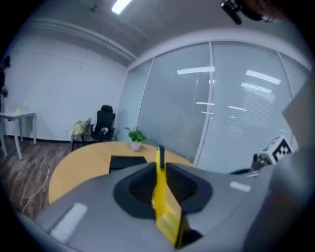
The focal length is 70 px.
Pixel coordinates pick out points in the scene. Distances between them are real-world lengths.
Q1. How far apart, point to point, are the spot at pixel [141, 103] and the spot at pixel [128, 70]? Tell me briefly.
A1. Roughly 1.56m.

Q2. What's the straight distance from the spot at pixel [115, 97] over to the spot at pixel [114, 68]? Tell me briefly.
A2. My estimate is 0.91m.

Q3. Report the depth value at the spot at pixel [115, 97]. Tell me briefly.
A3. It's about 2.03m away.

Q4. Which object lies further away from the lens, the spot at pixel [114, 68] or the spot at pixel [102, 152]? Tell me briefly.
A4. The spot at pixel [114, 68] is the more distant one.

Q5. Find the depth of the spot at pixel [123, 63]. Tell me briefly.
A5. It's 1.90m away.

